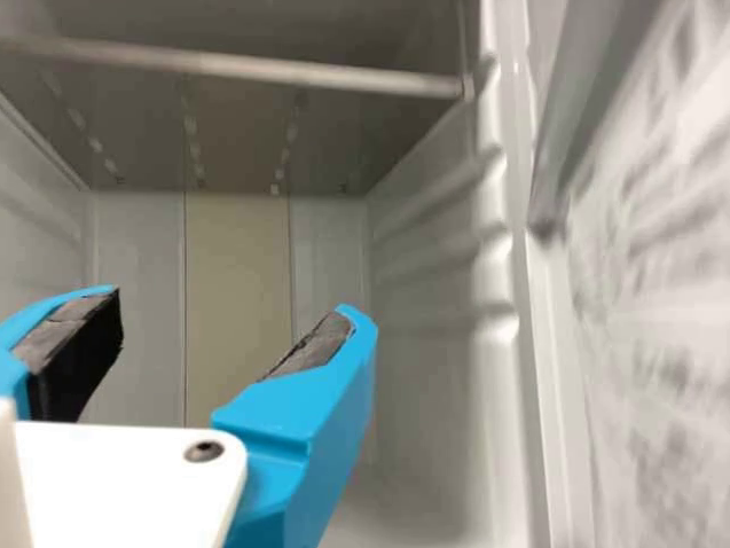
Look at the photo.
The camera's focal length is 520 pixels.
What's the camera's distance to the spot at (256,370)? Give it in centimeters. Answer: 46.9cm.
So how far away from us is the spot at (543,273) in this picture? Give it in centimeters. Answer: 24.9cm.
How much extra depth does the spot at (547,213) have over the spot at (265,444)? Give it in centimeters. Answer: 17.0cm.
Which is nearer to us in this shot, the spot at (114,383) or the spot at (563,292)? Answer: The spot at (563,292).
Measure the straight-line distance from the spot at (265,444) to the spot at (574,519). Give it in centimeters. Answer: 21.1cm.
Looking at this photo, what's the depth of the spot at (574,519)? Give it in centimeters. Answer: 23.3cm.
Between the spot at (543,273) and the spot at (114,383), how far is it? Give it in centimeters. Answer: 37.7cm.
